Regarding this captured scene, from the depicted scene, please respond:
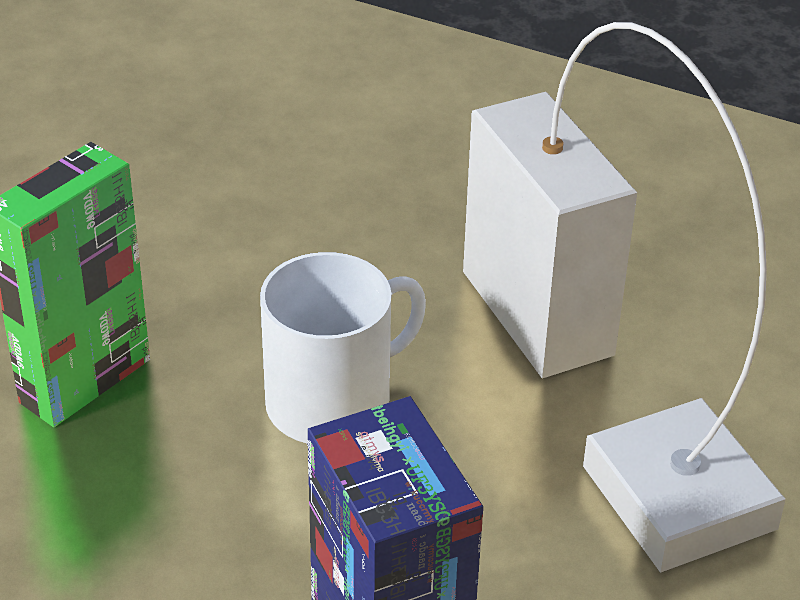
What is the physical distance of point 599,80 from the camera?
60.29 inches

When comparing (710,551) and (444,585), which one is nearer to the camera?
(444,585)

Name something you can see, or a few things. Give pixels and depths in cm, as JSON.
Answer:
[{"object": "mug", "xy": [331, 363], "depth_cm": 114.2}]

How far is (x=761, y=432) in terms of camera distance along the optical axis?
3.969 feet

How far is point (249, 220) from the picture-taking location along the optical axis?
1.376m

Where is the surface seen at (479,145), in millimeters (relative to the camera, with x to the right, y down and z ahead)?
(57, -110, 1235)

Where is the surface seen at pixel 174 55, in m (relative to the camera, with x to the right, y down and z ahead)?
(-0.202, -0.219, 1.549)

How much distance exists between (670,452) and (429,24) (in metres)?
0.590

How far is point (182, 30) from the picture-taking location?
158.0 centimetres

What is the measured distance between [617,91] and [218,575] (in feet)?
2.057

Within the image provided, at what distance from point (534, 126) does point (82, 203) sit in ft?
1.050

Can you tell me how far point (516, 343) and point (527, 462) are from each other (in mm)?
117

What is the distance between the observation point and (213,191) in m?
1.403

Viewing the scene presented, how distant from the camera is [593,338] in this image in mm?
1240

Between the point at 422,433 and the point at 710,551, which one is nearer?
the point at 422,433

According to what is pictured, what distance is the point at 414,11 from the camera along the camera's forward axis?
10.293 feet

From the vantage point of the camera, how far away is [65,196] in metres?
1.108

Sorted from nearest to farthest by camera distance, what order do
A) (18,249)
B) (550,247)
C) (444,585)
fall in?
(444,585), (18,249), (550,247)
